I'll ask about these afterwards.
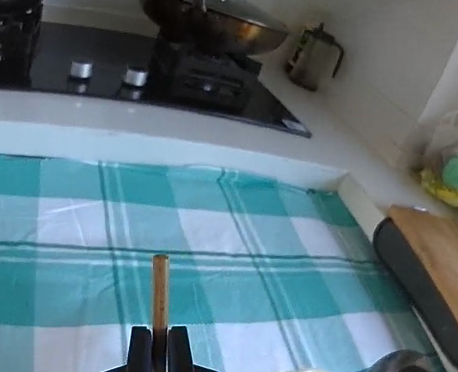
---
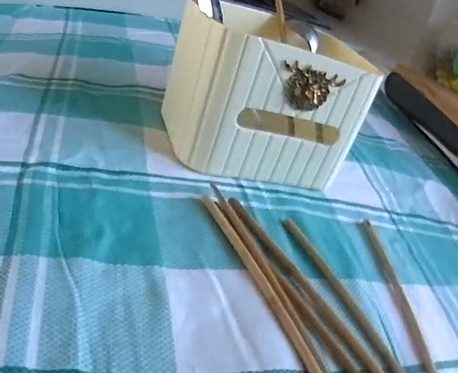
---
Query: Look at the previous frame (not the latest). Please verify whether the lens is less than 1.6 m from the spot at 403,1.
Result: Yes.
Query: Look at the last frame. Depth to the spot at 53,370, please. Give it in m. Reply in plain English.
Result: Somewhere near 0.176 m.
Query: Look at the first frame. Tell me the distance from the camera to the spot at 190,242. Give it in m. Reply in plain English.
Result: I'd say 0.436 m.
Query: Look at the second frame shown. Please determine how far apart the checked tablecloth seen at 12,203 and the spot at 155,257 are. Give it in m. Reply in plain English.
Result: approx 0.103 m
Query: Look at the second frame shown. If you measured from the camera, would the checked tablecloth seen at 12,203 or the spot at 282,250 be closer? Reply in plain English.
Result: I'd say the checked tablecloth seen at 12,203.
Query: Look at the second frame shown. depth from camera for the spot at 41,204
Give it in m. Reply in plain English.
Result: Around 0.267 m.
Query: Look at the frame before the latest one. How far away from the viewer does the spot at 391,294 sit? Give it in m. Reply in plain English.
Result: The camera is 0.520 m from the spot at 391,294.
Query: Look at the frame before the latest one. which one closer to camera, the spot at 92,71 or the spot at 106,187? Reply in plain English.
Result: The spot at 106,187 sits closer.
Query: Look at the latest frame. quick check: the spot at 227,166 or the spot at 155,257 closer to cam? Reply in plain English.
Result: The spot at 155,257 is closer.
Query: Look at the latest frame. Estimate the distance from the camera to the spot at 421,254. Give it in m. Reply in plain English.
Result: Depth: 0.386 m.
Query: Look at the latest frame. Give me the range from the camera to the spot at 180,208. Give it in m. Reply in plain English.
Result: Depth: 0.310 m.
